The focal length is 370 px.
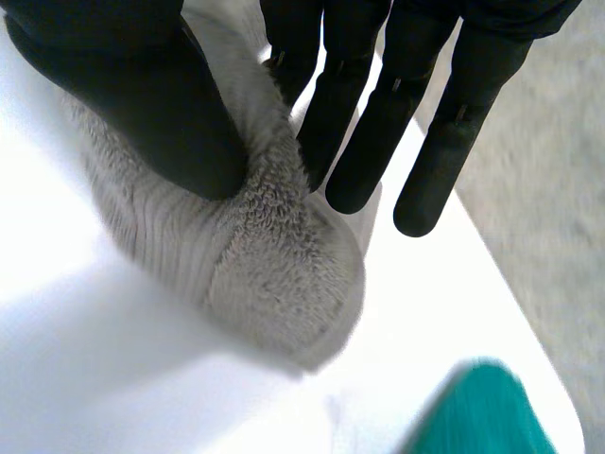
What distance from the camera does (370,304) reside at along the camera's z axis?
29.1 centimetres

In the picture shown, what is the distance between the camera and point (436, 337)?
326 millimetres

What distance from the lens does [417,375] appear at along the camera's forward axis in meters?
0.29

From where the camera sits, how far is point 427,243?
38.7 cm

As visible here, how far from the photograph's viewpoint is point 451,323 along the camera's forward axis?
13.80 inches

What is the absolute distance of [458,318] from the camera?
1.184ft

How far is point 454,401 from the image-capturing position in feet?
0.95
